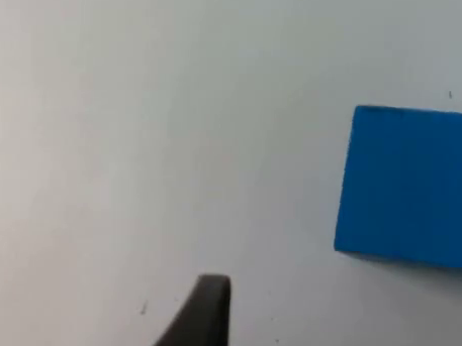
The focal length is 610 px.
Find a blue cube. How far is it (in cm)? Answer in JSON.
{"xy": [424, 199], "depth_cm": 18.8}
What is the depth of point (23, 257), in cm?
27.1
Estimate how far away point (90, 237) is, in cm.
26.7
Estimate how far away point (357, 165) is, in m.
0.195
